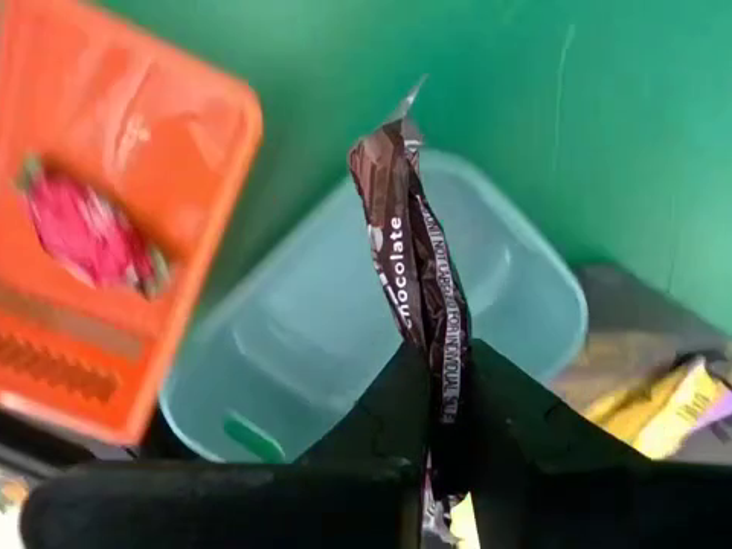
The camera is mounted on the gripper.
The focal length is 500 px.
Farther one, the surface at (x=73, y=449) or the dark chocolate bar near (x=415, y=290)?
The surface at (x=73, y=449) is farther.
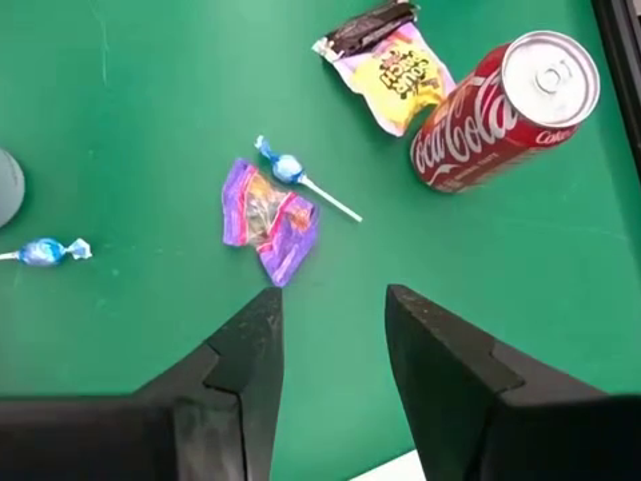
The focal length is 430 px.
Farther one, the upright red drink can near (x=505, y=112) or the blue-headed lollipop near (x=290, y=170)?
The blue-headed lollipop is farther.
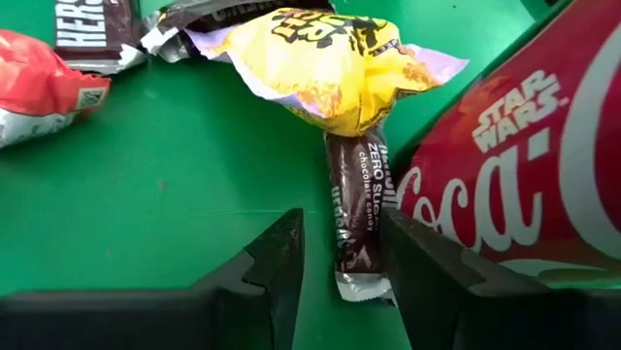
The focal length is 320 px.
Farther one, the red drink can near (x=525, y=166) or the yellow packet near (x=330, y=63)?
The yellow packet is farther.
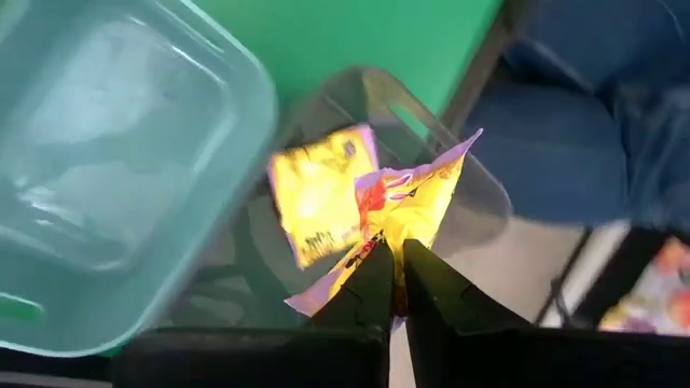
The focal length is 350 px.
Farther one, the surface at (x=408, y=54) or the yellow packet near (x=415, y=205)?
The surface at (x=408, y=54) is farther.
